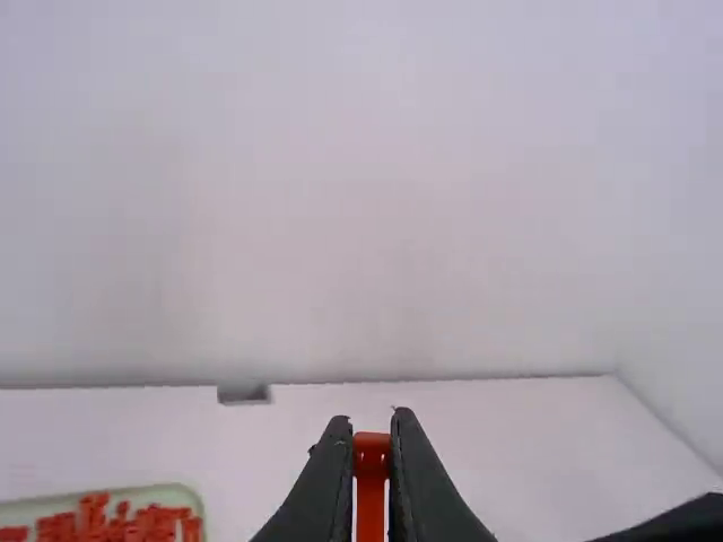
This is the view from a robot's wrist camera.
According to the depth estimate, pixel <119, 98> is 14 inches from the camera.
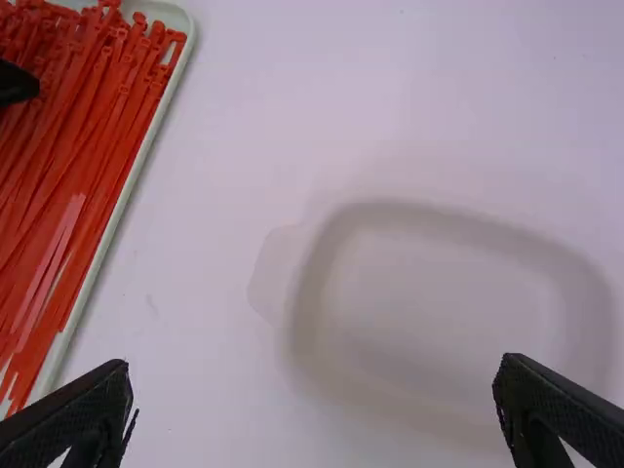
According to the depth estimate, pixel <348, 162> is 12 inches from the camera.
